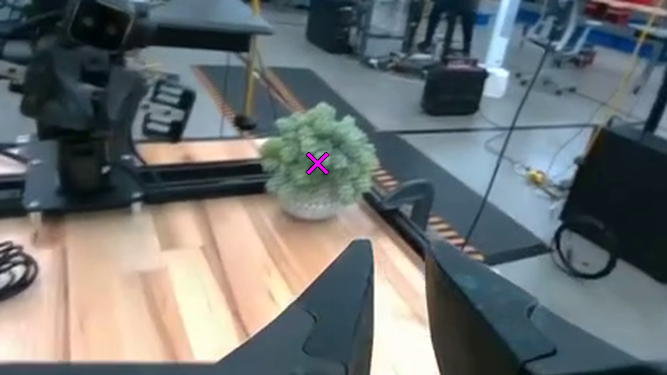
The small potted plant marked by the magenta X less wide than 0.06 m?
No

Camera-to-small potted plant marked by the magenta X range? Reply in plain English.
The photo places the small potted plant marked by the magenta X at a depth of 0.581 m.

